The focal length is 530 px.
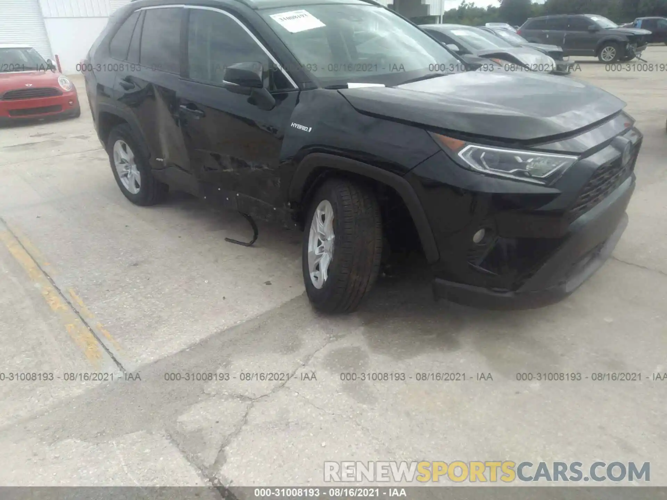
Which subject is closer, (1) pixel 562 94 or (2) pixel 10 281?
(1) pixel 562 94

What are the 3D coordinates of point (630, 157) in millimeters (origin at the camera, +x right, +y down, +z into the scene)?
(1738, -542, 3113)

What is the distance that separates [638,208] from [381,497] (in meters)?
3.86

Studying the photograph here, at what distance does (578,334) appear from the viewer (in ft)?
9.94

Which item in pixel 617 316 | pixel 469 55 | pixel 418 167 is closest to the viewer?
pixel 418 167

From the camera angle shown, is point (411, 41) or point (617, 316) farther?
point (411, 41)

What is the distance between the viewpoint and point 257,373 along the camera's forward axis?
2854 mm

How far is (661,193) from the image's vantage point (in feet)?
16.8

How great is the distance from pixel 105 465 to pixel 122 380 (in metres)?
0.60

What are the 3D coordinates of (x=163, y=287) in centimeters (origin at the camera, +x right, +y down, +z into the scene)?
(-121, 27, 378)

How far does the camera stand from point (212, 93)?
12.3 ft

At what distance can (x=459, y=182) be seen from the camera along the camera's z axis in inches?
98.3

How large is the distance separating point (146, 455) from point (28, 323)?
1614mm

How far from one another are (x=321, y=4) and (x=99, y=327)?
2.70m

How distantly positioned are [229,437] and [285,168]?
1.63m

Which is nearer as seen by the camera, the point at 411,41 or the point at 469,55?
the point at 411,41

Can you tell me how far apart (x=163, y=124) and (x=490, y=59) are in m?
6.46

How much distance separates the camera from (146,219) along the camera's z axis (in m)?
5.06

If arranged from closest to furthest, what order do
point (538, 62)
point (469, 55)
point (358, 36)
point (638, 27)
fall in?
point (358, 36) < point (469, 55) < point (538, 62) < point (638, 27)

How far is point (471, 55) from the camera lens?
566 centimetres

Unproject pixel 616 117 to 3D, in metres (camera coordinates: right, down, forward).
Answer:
(1.66, -0.78, 3.12)

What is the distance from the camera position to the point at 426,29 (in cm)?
968

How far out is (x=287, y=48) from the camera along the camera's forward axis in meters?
3.33
